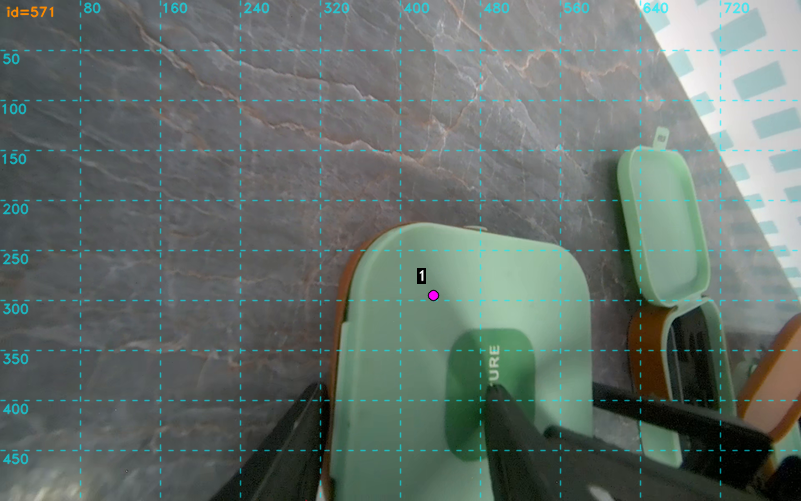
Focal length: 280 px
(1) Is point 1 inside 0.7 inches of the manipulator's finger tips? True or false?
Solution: false
